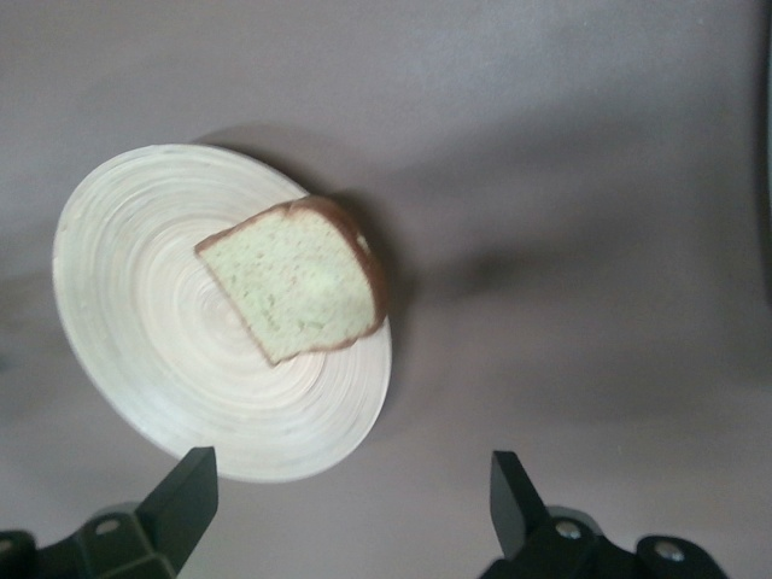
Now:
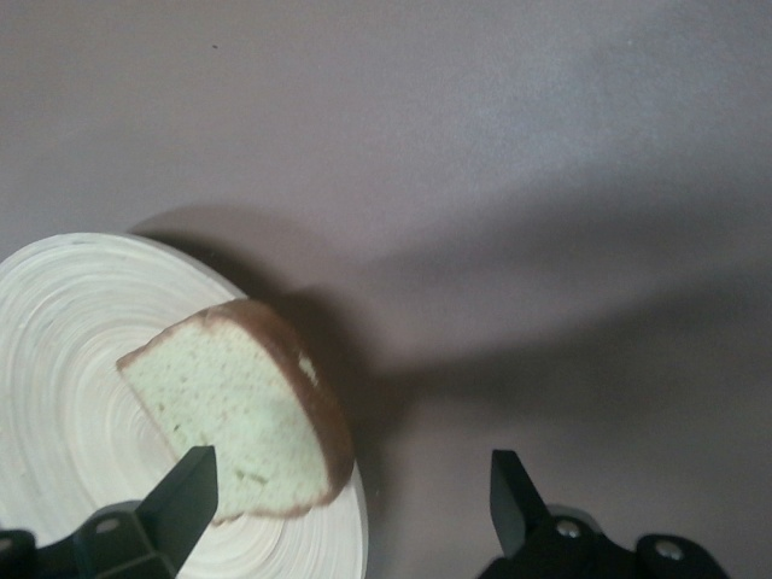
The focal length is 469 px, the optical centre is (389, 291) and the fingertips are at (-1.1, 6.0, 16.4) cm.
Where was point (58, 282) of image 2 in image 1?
[143, 184]
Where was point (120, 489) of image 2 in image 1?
[186, 351]
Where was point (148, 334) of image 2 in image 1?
[218, 225]
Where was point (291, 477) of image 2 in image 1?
[345, 318]
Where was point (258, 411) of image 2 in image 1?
[323, 274]
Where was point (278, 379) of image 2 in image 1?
[344, 249]
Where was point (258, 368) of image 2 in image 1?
[328, 243]
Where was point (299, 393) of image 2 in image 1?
[359, 258]
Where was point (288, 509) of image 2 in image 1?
[340, 342]
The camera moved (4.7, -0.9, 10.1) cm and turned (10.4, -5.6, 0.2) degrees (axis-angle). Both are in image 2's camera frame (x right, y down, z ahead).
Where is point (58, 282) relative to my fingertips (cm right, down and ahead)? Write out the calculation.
In image 1: (143, 184)
Lens distortion: small
Corrected for the turn = (143, 184) rotated by (-10.4, 5.6, -0.2) degrees = (204, 274)
Parallax in x = 204 − 58 = 146 px
Pixels from centre = 204 − 389 = -185 px
Depth = (focal length × move right − pixels from centre × move ahead) / parallax = (469 × 4.7 − (-185) × 10.1) / 146 = (2204.3 − (-1868.5)) / 146 = 4072.8 / 146 = 27.9 cm
Right of the camera ≈ -19.9 cm
Down from the camera ≈ -0.5 cm
Offset = (right, down, depth) − fingertips = (-19.9, -0.5, 27.9) − (-1.1, 6.0, 16.4) = (-18.8, -6.5, 11.5) cm
Would the fingertips close on that exact spot? no
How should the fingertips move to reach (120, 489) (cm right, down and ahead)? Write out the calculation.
In image 1: (186, 351)
Lens distortion: small
Corrected for the turn = (186, 351) rotated by (-10.4, 5.6, -0.2) degrees = (232, 437)
Parallax in x = 232 − 120 = 112 px
Pixels from centre = 232 − 389 = -157 px
Depth = (focal length × move right − pixels from centre × move ahead) / parallax = (469 × 4.7 − (-157) × 10.1) / 112 = (2204.3 − (-1585.7)) / 112 = 3790 / 112 = 33.8 cm
Right of the camera ≈ -19.7 cm
Down from the camera ≈ 14.5 cm
Offset = (right, down, depth) − fingertips = (-19.7, 14.5, 33.8) − (-1.1, 6.0, 16.4) = (-18.6, 8.5, 17.4) cm
Would the fingertips close on that exact spot? no
